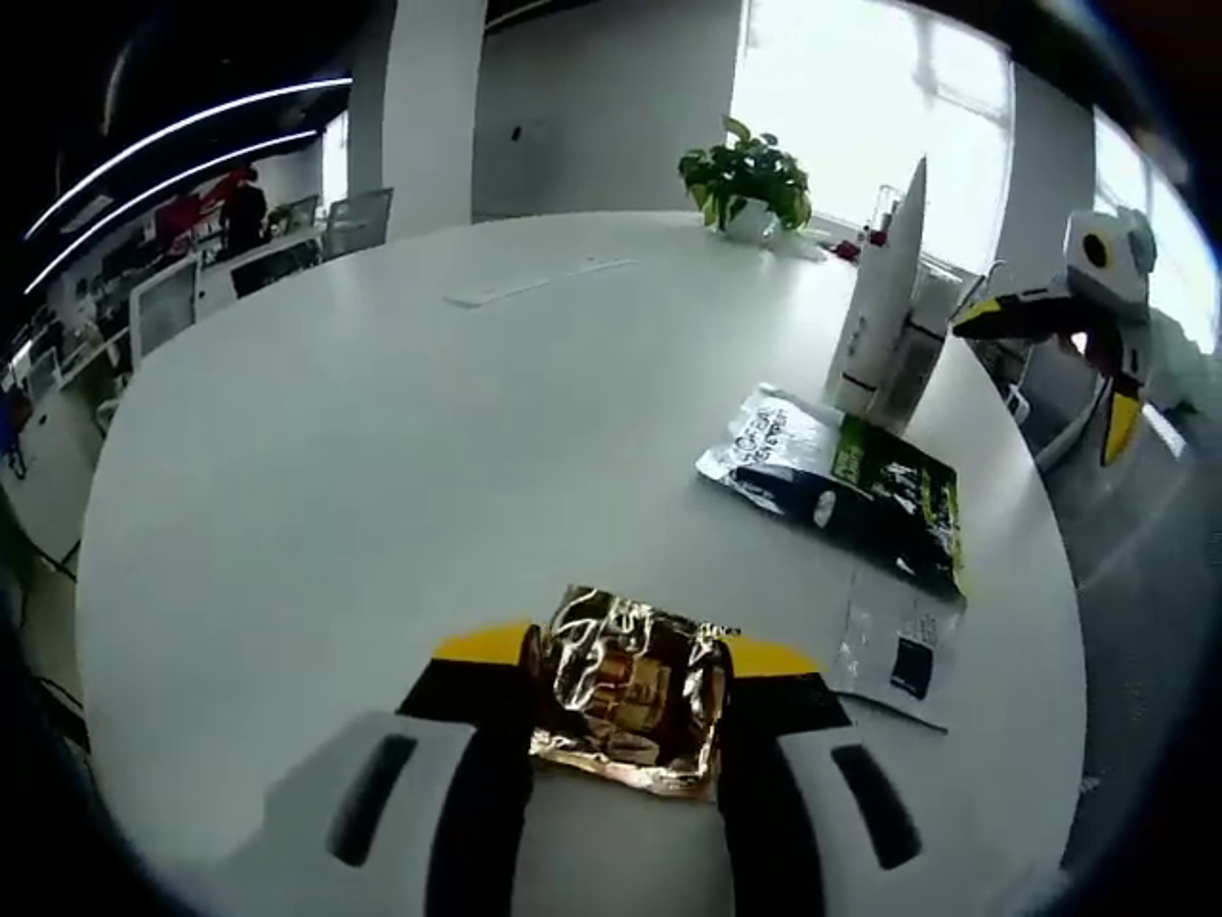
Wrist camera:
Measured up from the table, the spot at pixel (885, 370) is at 5 cm.
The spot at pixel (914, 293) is 10 cm above the table.
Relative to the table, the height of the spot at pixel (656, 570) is 0 cm.
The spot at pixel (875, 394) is 3 cm above the table.
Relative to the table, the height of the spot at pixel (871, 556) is 0 cm.
